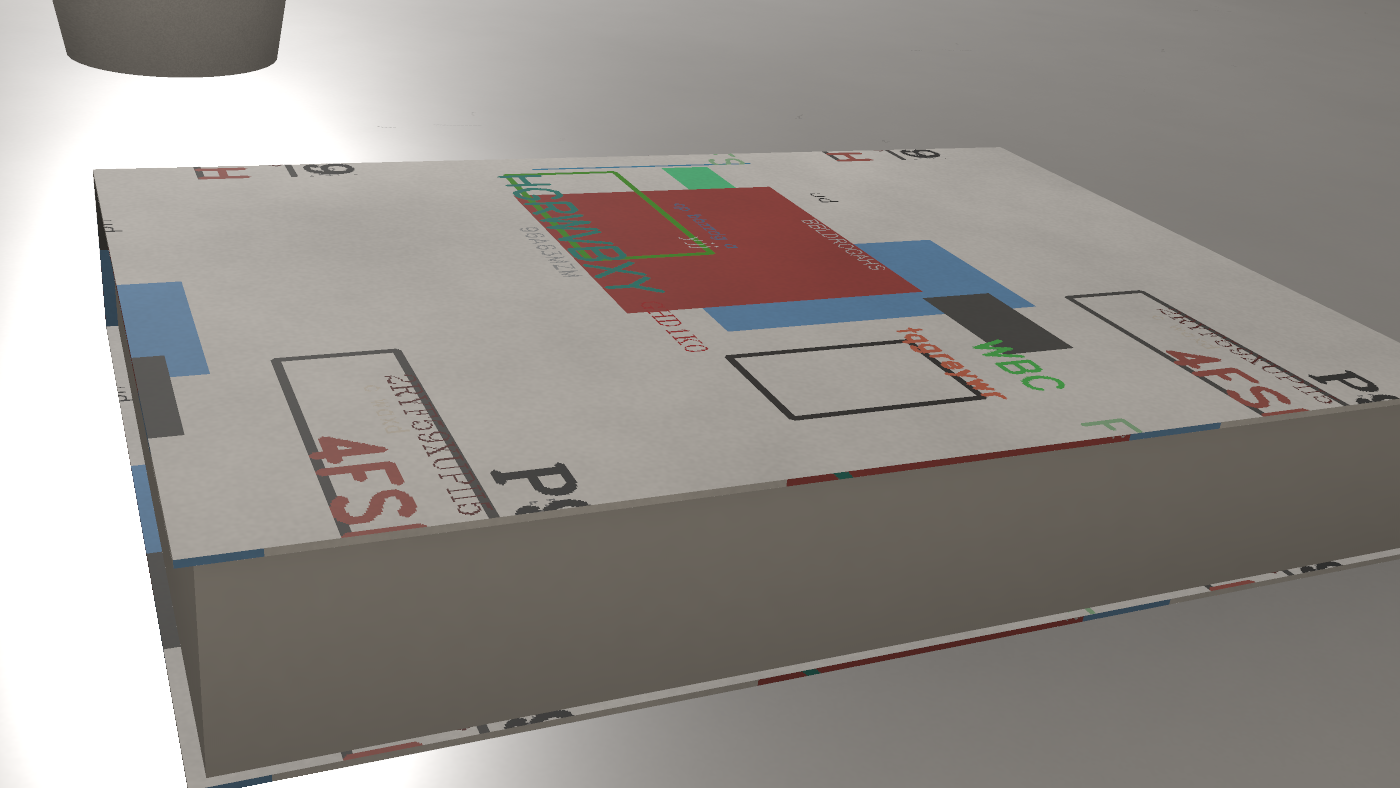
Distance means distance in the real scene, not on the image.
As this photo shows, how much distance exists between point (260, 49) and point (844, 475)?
329mm

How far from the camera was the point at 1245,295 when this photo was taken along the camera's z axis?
0.808ft

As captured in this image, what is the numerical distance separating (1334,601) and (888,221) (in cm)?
10.1

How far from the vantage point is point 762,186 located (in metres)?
0.28

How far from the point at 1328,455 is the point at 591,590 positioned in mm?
117

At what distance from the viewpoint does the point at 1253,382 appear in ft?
0.69

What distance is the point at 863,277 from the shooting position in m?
0.23

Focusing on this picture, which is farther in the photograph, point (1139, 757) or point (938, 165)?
point (938, 165)

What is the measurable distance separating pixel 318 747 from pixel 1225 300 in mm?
167

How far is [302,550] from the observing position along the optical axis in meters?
0.15

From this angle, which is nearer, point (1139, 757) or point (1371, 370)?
point (1139, 757)

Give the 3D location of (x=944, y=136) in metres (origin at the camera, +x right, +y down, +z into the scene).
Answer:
(0.078, -0.082, 0.453)

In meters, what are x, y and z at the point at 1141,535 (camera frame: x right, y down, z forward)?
(0.063, 0.020, 0.202)

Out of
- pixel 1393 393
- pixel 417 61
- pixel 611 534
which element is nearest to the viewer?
pixel 611 534

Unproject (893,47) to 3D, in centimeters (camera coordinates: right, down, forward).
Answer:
(7.9, -14.2, 58.0)

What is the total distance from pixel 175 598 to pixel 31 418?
0.225 feet

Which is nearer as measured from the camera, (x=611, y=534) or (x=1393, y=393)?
(x=611, y=534)

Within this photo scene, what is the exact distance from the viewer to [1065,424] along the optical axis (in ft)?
0.62

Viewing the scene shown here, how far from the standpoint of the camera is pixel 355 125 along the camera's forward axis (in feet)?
1.30

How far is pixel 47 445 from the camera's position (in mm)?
218

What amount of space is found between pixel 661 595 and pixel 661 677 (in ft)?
0.04

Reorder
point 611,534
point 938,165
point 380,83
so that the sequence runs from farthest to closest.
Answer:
1. point 380,83
2. point 938,165
3. point 611,534

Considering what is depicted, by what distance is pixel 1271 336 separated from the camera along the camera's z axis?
0.752 ft
